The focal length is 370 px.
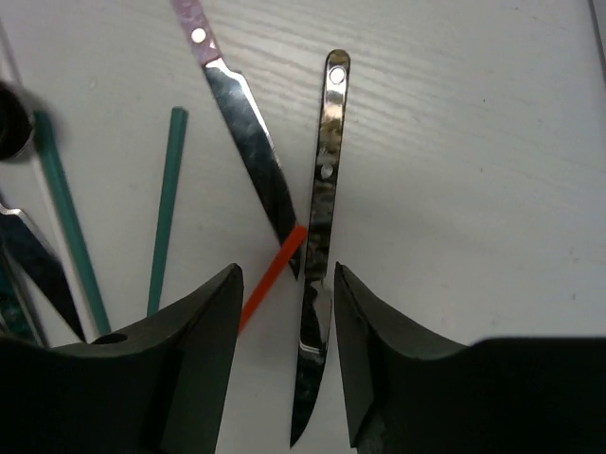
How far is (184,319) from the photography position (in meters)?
0.090

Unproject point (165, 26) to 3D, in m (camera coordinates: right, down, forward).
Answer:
(-0.067, -0.100, 0.178)

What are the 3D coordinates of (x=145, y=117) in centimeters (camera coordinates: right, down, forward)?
(-8.1, -5.9, 18.8)

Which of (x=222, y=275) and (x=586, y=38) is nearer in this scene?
(x=222, y=275)

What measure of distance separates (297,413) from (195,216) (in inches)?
5.47

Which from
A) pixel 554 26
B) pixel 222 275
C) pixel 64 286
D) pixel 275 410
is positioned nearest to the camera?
pixel 222 275

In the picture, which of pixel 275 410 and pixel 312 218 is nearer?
pixel 312 218

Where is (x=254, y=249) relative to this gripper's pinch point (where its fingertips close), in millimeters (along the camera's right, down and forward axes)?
(-21, -7, 57)

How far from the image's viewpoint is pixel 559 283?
215 mm

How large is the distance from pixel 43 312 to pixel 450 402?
0.799 ft

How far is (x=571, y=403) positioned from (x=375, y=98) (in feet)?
0.584

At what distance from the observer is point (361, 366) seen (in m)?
0.075

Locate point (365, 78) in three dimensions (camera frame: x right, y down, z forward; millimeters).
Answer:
(31, -77, 185)

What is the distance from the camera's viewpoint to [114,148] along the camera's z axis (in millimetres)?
192

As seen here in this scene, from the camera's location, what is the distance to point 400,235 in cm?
20.6

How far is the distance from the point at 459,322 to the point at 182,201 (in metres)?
0.174

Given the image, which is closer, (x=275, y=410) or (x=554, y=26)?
(x=554, y=26)

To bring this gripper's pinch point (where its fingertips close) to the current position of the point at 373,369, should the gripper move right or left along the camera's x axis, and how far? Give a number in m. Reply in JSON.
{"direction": "right", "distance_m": 0.018}

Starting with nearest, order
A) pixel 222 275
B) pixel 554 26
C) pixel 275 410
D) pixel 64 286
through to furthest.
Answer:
pixel 222 275 → pixel 554 26 → pixel 64 286 → pixel 275 410

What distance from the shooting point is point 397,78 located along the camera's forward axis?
7.30 inches

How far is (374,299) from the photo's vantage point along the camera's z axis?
10.9 cm

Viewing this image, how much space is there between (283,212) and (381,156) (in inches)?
2.34

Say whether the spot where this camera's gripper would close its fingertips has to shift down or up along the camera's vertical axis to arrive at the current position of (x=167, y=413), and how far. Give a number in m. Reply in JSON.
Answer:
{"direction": "down", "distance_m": 0.017}

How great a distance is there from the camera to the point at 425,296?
0.706 ft

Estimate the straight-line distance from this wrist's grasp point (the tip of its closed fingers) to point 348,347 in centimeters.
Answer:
5.9

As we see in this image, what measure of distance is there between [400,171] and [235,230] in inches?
3.71

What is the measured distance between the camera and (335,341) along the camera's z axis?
221 mm
